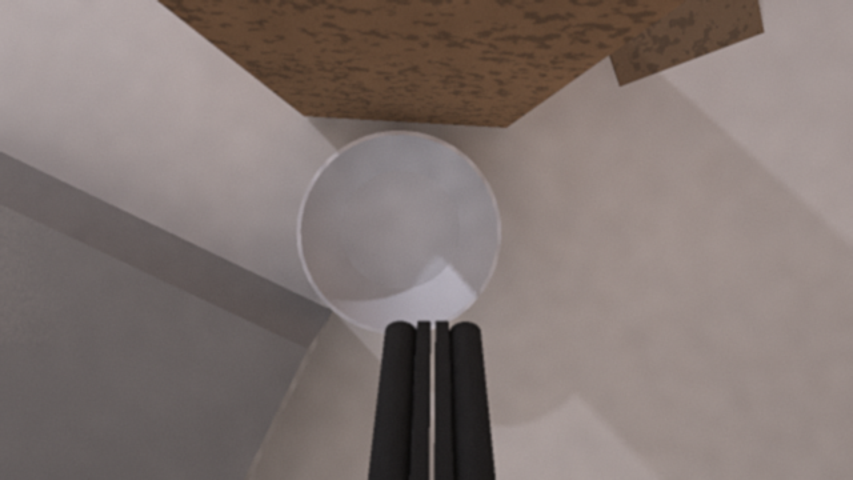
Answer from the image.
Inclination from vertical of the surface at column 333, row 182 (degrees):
24°
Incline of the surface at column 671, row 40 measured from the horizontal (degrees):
9°
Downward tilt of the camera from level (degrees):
85°
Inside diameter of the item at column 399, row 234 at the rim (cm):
5.4 cm
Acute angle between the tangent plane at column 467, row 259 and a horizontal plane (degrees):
62°
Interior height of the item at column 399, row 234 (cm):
2.0 cm
